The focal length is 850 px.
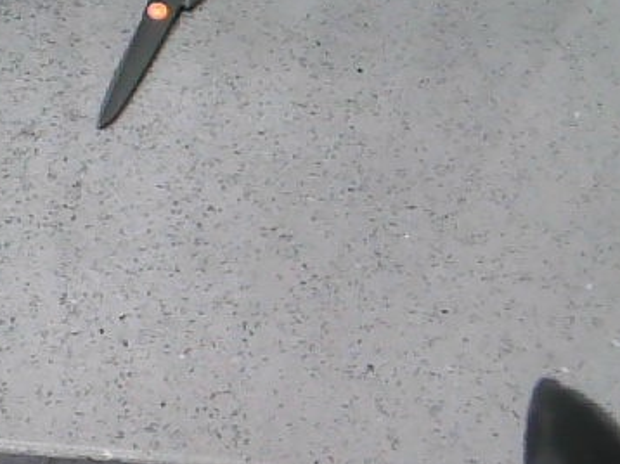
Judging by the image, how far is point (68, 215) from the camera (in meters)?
0.341

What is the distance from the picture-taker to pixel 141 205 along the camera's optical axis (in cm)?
35.2

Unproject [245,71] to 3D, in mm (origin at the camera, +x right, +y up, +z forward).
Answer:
(-32, 78, 417)

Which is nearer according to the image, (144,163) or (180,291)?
(180,291)

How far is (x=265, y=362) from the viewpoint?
0.321 metres

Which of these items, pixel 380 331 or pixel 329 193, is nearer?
pixel 380 331

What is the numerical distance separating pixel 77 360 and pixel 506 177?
0.722ft

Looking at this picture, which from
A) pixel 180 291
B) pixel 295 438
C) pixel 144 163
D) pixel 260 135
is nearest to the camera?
pixel 295 438

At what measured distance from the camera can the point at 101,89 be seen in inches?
15.28

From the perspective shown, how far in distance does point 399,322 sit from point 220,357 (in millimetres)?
76

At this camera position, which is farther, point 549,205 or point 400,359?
point 549,205

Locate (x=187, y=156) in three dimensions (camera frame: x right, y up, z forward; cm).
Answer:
(-5.4, 3.3, 37.5)

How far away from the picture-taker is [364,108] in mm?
420

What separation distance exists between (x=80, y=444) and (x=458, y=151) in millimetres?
227

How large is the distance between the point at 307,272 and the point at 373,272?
0.094 ft

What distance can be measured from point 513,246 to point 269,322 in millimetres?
122

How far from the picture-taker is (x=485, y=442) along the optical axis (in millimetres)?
324

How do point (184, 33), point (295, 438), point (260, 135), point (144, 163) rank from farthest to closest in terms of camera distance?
point (184, 33) > point (260, 135) > point (144, 163) > point (295, 438)

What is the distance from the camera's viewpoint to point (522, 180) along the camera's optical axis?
0.413 m

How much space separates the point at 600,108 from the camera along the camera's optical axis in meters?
0.460

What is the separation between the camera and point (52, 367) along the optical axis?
0.982 feet

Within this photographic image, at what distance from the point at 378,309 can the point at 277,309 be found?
42mm

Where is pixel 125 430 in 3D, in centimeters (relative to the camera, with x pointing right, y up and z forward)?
(-6.4, -6.9, 29.2)
